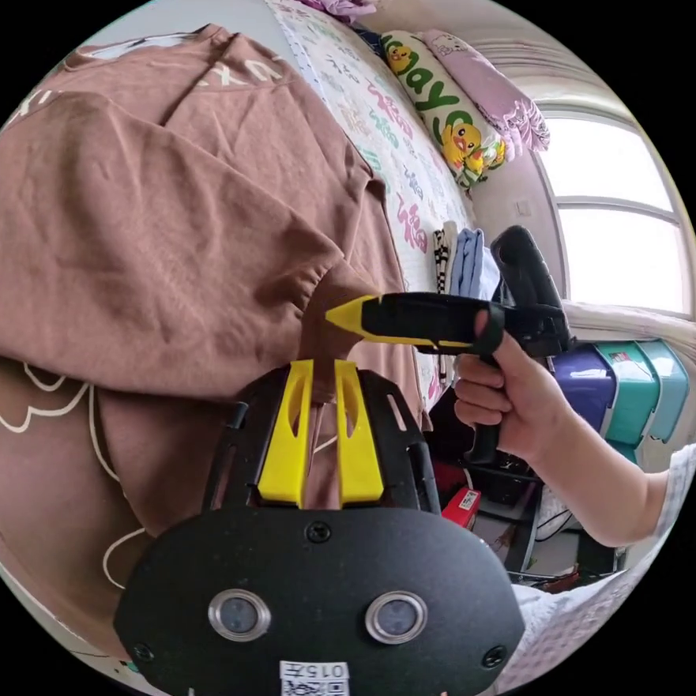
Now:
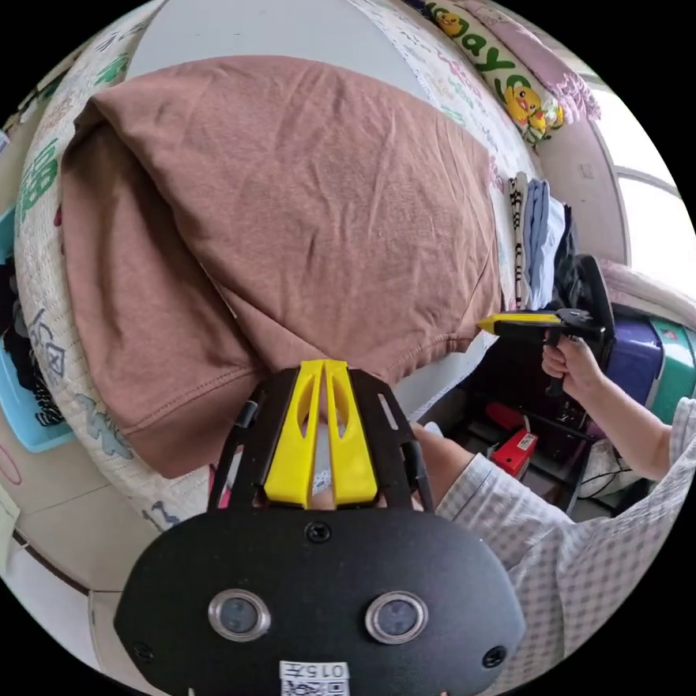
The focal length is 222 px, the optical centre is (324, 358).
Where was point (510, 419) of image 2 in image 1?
[450, 478]
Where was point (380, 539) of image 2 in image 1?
on the gripper
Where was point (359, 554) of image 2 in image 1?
on the gripper
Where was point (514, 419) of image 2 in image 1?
[454, 477]
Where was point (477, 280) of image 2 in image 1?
hidden
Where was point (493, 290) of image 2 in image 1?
hidden
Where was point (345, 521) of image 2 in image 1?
on the gripper
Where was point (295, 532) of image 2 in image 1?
on the gripper
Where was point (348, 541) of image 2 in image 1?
on the gripper
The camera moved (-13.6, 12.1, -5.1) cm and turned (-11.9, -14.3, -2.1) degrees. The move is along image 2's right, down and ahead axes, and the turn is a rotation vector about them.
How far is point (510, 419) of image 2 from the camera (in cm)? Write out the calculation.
Same point in image 1: (450, 478)
Lens distortion: too large to triangulate
Depth ≈ 93.4 cm
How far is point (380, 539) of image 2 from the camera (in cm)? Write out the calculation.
Same point in image 1: it moves with the camera, so can't triangulate
Depth ≈ 4.3 cm
